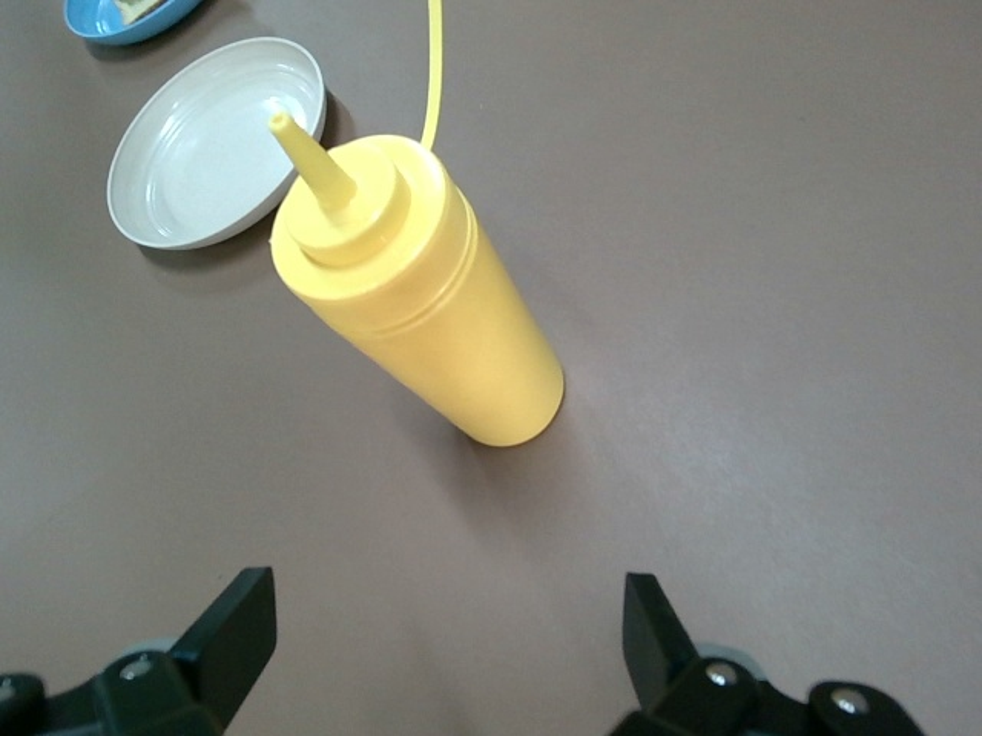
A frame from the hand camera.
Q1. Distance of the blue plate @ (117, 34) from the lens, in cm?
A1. 56.3

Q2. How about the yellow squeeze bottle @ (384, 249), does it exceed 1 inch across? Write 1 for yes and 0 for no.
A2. 1

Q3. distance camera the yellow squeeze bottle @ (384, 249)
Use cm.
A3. 17.0

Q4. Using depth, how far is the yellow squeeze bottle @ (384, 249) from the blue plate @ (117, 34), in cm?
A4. 58.8

